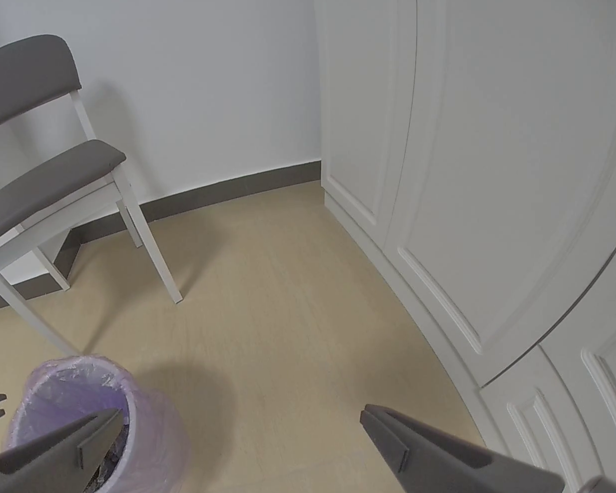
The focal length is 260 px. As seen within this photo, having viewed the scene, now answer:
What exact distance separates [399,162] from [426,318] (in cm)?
35.1

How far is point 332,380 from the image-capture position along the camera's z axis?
51.9cm

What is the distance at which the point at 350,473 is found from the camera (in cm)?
37.6

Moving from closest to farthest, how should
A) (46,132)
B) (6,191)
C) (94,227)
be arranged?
1. (6,191)
2. (46,132)
3. (94,227)

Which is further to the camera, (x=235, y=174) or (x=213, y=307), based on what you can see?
(x=235, y=174)

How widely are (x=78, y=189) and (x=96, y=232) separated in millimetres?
720

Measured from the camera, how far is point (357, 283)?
2.418 feet

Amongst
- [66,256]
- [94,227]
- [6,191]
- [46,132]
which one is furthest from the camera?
[94,227]

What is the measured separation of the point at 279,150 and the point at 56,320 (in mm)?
1052

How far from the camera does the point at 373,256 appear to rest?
0.776 m

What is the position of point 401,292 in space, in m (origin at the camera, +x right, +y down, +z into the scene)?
(0.247, 0.114, 0.677)

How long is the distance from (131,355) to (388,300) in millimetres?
696

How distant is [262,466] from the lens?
1.220 feet

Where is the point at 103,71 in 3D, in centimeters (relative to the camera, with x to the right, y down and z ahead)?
(-61.1, -60.9, 59.3)

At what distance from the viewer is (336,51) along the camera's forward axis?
0.616m

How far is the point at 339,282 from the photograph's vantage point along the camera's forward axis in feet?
2.412

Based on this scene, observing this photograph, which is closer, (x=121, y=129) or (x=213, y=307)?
(x=213, y=307)

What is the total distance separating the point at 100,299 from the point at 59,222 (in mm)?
422

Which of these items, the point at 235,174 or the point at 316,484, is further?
the point at 235,174

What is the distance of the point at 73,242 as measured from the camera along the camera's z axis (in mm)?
801

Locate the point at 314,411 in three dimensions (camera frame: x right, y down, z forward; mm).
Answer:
(28, 327, 465)

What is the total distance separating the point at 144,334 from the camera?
565 mm

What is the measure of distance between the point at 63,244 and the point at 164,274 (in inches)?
23.55
